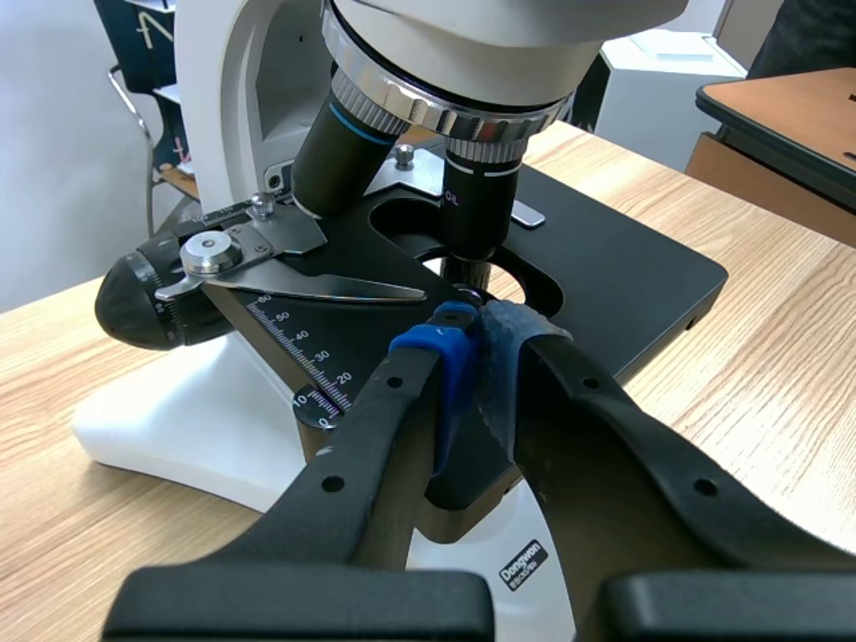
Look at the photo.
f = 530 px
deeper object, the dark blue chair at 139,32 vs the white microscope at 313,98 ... The dark blue chair.
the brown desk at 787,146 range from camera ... 0.77 m.
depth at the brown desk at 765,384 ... 0.40 m.
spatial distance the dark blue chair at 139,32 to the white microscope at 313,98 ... 1.05 m.
